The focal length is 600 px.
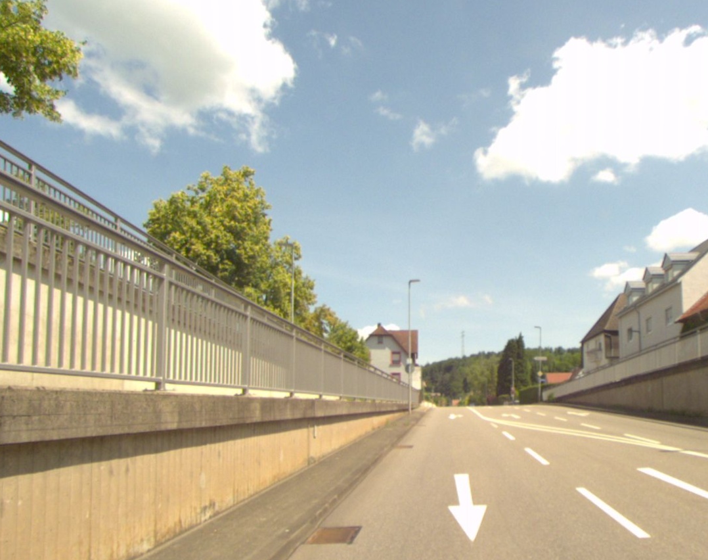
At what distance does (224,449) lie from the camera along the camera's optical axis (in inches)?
284

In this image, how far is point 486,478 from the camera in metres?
10.3

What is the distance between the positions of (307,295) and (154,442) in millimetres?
34716

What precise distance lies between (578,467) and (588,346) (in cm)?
5582

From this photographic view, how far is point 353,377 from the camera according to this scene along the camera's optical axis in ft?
56.0

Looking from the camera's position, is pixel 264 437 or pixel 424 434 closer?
pixel 264 437

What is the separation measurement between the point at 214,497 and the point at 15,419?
11.1 feet

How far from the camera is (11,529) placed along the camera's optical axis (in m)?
3.81

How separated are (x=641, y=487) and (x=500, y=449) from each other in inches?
254

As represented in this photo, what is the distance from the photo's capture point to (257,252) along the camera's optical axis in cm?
2278

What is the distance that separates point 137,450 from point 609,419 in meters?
24.0

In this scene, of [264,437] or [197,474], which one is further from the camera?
[264,437]

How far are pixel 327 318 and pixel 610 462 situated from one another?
37989mm

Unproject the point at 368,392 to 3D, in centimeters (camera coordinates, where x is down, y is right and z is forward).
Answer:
(378, 57, 1995)

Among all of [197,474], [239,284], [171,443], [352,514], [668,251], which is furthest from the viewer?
[668,251]

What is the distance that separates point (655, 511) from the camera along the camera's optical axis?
677cm

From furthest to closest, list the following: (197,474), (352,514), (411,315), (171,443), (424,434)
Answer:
1. (411,315)
2. (424,434)
3. (352,514)
4. (197,474)
5. (171,443)

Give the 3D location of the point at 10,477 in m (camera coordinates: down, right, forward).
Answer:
(1.22, -2.06, 3.85)

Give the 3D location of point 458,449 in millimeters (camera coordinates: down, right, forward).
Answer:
(4572, 2859, 15545)

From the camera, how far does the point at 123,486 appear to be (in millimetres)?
5029

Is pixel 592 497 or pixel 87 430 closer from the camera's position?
pixel 87 430

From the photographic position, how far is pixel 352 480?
33.4 ft

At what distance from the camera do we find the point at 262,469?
8.49 m
